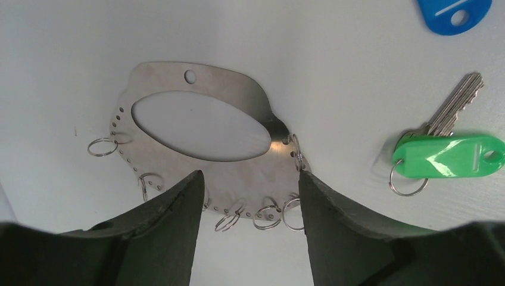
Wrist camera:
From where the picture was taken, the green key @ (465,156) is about 123 mm away.
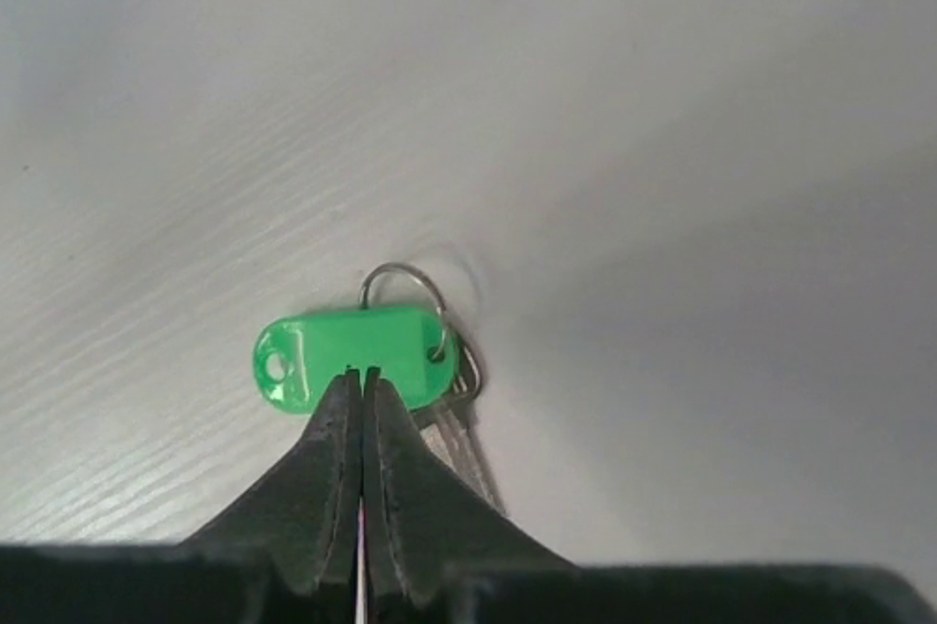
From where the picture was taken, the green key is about 170 mm away.
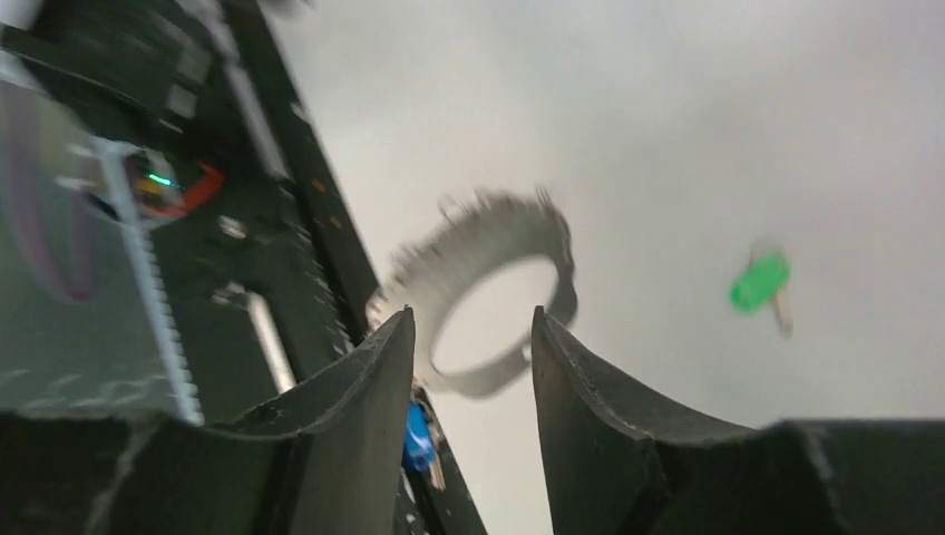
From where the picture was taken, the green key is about 338 mm away.
